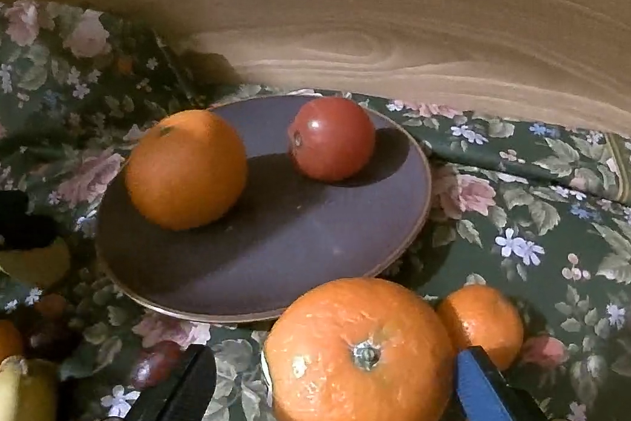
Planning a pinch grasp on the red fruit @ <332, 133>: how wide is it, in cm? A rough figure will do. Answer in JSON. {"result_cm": 5}
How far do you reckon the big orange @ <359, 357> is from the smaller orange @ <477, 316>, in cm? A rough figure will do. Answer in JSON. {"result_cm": 5}
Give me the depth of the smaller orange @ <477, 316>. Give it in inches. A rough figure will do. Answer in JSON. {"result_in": 5}
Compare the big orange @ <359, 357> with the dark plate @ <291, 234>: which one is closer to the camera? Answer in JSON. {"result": "big orange"}
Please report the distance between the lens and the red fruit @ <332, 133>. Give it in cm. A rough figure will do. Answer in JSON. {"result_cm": 19}
